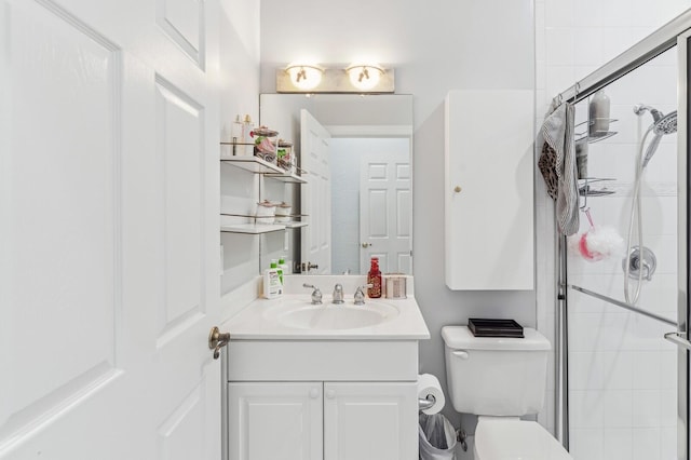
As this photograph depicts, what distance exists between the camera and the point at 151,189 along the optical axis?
2.48 ft

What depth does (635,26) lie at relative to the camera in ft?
6.28

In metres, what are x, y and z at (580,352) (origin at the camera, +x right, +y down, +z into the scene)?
(1.06, 0.55, 1.85)

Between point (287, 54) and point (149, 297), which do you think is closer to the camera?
point (149, 297)

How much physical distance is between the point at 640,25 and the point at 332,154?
61.6 inches

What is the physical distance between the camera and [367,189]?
1.96 m

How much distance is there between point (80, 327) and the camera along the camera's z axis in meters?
0.58

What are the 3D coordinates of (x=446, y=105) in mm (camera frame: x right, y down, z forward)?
(461, -570, 1867)

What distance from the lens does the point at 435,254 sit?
199 cm

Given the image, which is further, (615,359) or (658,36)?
(615,359)

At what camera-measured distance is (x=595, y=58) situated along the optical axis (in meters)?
1.92

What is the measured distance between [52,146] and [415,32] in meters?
1.83

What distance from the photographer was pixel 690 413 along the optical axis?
1.15 meters

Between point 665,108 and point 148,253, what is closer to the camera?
point 148,253

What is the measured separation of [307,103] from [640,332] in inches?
67.3

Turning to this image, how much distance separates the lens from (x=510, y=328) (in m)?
1.78

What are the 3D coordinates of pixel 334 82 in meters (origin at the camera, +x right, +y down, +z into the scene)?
(-0.06, -0.72, 1.99)

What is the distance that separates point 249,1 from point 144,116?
1394 millimetres

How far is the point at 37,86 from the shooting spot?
50cm

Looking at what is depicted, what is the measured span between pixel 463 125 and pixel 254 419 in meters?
1.44

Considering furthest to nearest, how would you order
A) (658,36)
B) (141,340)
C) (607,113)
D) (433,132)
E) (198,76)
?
1. (433,132)
2. (607,113)
3. (658,36)
4. (198,76)
5. (141,340)

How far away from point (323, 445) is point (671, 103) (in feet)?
5.24

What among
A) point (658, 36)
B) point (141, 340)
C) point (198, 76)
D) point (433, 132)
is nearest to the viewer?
point (141, 340)
